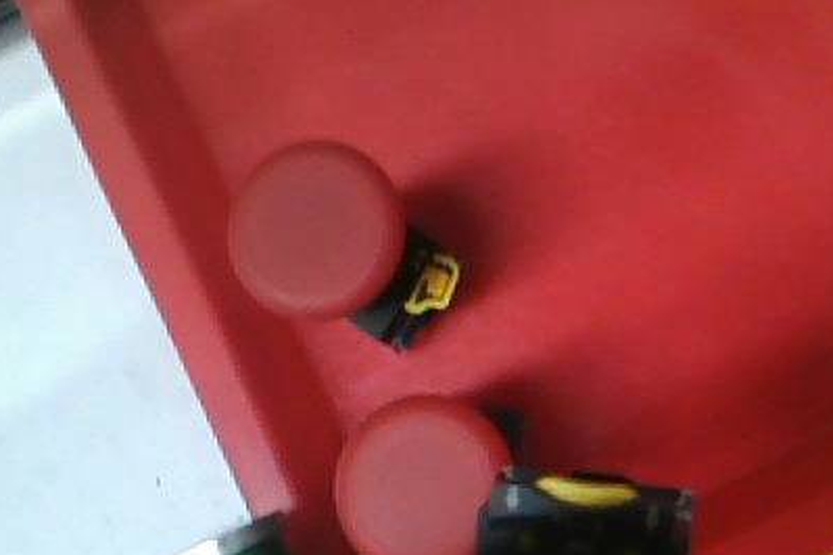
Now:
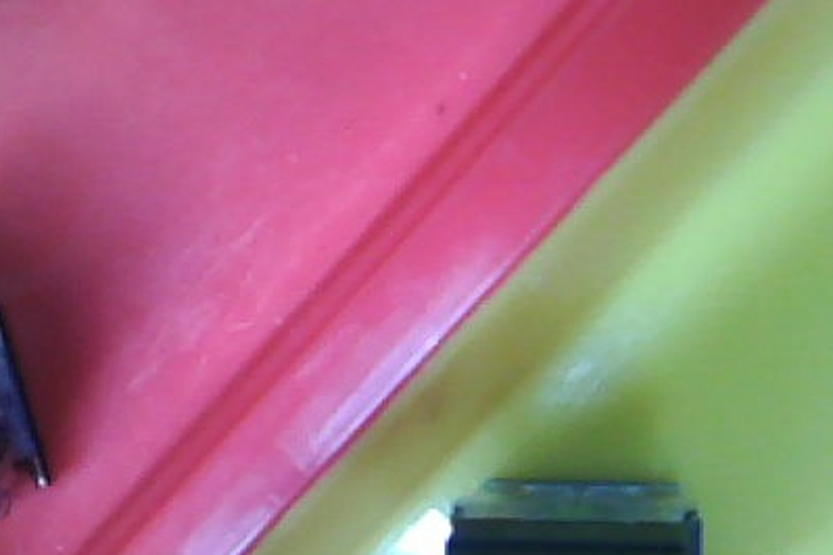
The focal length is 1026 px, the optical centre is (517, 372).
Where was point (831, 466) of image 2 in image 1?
out of view
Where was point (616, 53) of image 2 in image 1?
out of view
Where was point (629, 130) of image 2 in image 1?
out of view
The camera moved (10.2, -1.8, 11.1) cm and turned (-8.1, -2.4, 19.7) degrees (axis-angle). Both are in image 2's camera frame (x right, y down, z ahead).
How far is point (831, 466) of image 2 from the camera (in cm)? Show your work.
In image 1: out of view, so can't triangulate
Estimated depth ~ 16.4 cm
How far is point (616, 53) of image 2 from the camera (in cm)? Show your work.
In image 1: out of view, so can't triangulate
Estimated depth ~ 13.1 cm
